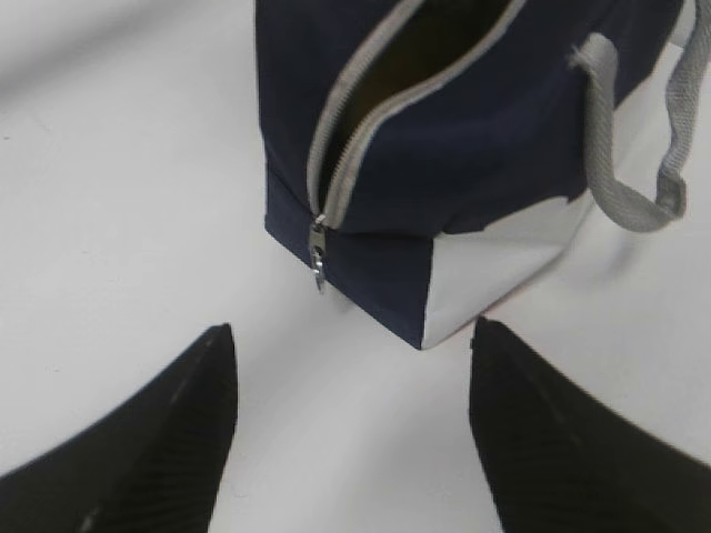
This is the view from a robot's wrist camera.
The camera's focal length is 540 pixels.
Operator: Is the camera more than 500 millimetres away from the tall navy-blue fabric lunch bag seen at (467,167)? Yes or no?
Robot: No
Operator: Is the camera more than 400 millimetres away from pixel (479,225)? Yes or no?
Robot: No
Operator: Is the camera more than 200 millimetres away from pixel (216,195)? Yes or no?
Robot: Yes
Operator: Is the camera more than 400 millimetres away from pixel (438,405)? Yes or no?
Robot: No
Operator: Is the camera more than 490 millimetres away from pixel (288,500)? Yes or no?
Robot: No
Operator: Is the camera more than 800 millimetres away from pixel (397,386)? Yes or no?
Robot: No
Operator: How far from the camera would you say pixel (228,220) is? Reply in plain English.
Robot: I'd estimate 392 millimetres.
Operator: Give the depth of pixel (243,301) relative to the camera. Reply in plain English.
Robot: It's about 358 millimetres away.
